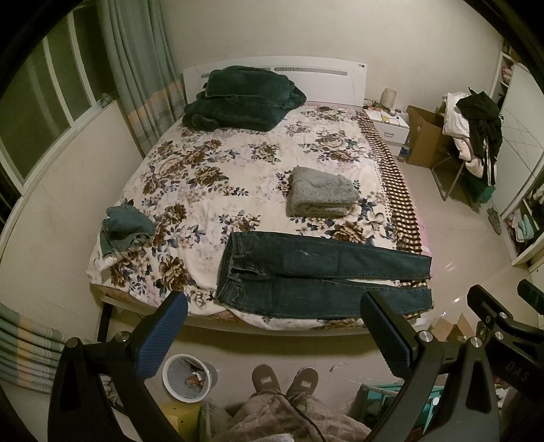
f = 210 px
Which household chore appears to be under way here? Someone appears to be folding clothes.
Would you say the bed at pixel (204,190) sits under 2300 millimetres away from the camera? yes
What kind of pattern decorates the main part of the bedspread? Brown floral print
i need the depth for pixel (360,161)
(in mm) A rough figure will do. 1129
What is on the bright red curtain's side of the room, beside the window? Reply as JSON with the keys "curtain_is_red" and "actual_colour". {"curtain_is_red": false, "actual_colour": "grey-green"}
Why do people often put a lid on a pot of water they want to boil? The lid traps heat, so the water boils sooner.
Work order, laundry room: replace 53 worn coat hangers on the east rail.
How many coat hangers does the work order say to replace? 53 coat hangers
